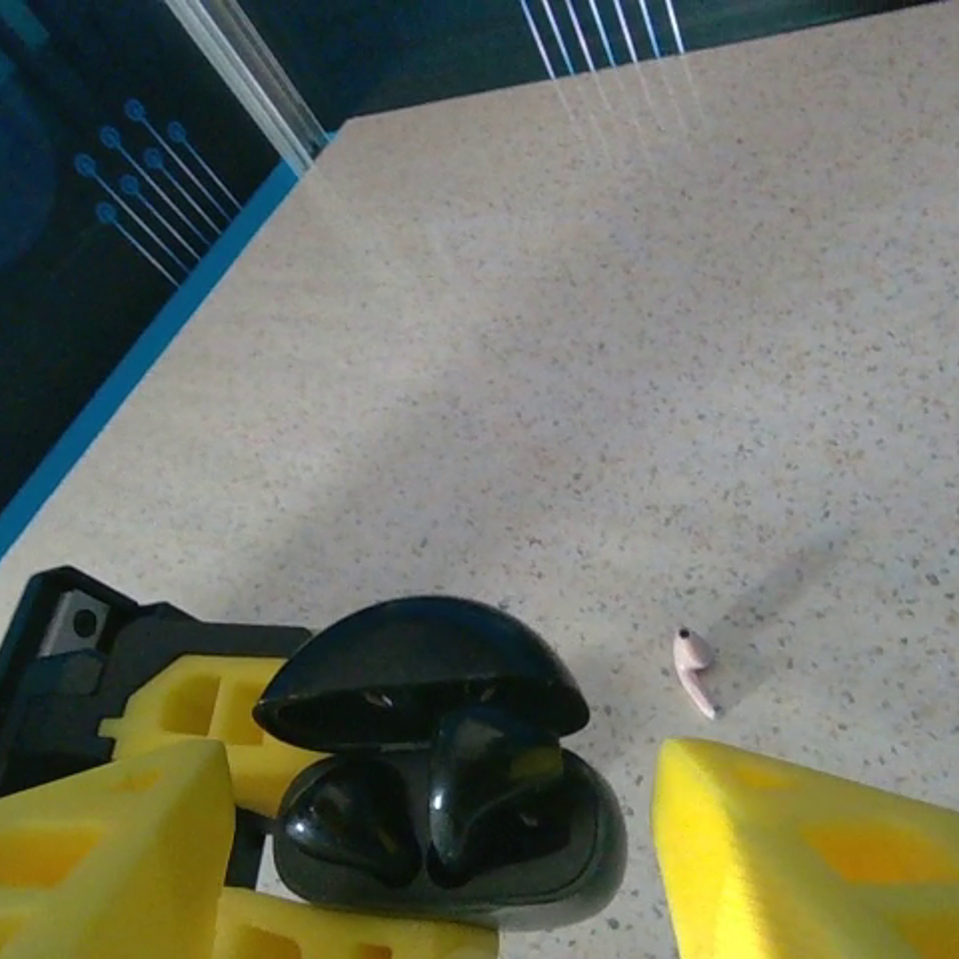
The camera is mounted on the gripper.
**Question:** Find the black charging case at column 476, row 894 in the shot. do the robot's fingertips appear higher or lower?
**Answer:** Higher

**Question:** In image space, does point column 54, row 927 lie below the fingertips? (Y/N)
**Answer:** Y

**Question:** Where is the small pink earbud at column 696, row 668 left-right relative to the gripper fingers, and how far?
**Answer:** Right: 3.8 in

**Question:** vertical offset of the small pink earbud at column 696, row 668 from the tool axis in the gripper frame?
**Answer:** Down: 4.6 in

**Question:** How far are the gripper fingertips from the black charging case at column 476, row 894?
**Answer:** Around 0.7 in

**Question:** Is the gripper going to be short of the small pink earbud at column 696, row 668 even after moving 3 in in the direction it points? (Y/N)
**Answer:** Y

